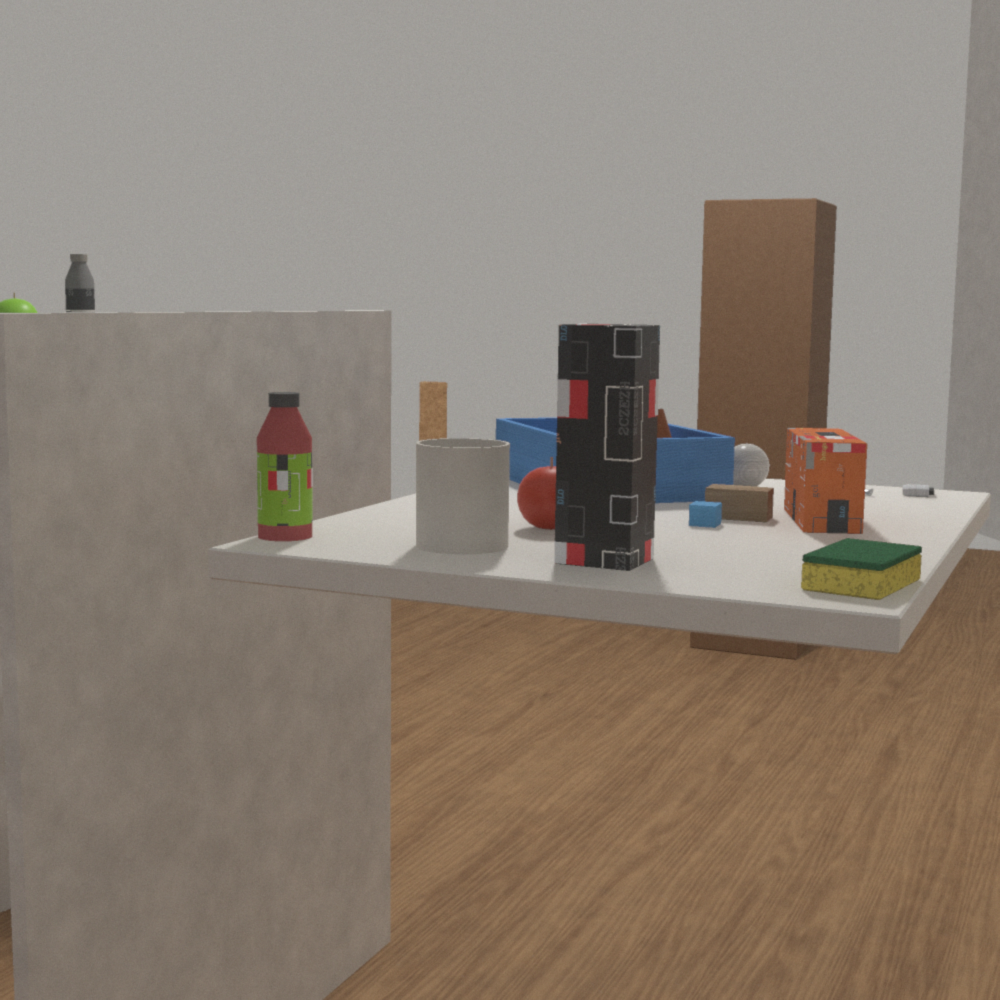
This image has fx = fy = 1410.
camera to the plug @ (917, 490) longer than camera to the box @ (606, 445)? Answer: yes
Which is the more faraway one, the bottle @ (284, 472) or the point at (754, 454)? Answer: the point at (754, 454)
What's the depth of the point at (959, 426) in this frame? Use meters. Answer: 6.39 meters
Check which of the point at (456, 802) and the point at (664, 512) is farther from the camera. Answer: the point at (456, 802)
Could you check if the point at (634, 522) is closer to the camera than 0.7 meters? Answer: no
